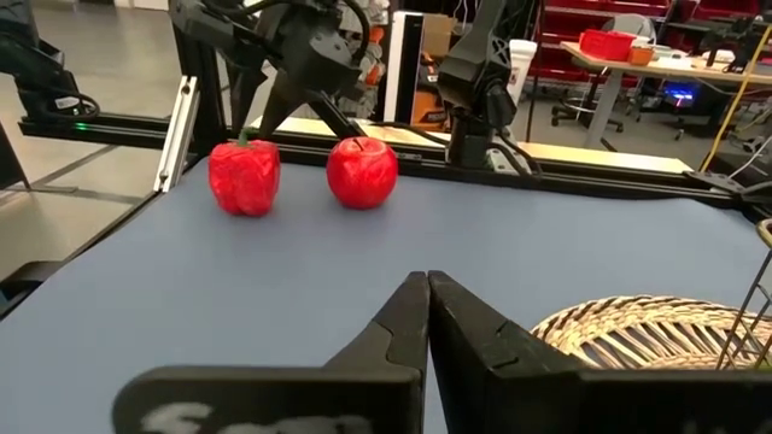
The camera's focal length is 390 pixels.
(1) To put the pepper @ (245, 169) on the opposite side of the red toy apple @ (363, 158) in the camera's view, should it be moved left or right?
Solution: right
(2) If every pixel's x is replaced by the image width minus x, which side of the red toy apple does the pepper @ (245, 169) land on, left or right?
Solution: right
